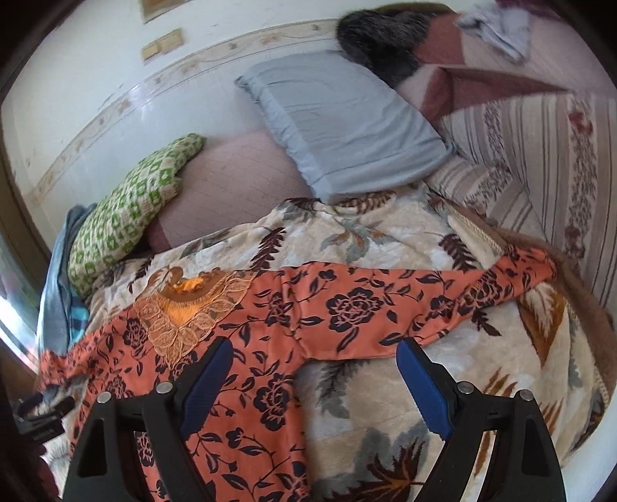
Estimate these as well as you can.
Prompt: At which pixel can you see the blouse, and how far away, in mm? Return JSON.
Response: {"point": [269, 328], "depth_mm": 305}

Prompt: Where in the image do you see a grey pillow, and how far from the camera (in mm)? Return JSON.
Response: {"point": [347, 124], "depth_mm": 429}

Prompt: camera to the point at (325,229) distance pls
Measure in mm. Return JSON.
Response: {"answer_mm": 454}

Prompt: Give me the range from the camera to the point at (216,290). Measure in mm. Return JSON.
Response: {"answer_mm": 388}

